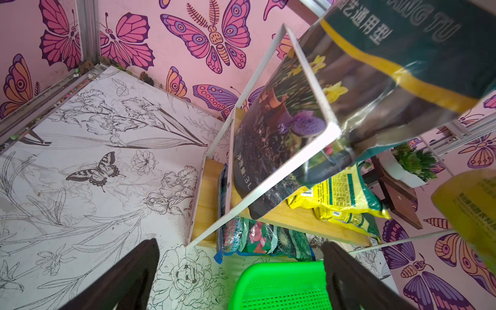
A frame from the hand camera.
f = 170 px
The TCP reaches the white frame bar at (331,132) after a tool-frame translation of 0.063 m to the right, 0.045 m up and 0.049 m forward.
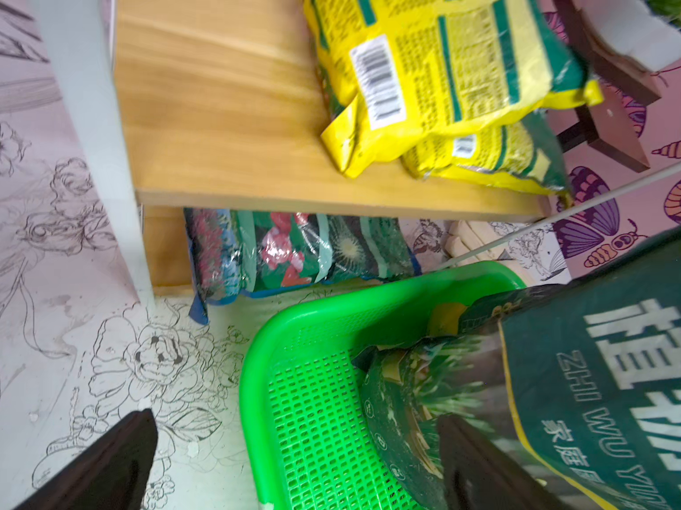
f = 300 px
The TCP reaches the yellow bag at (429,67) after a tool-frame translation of 0.065 m to the right, 0.101 m up and 0.107 m forward.
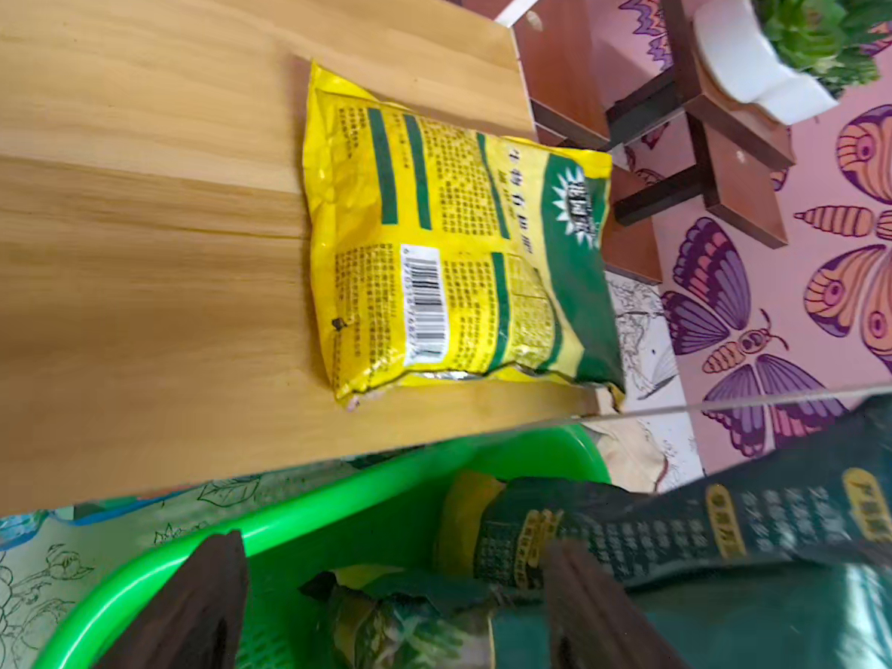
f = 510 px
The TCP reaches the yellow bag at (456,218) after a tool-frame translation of 0.021 m to the right, 0.024 m up and 0.108 m forward.
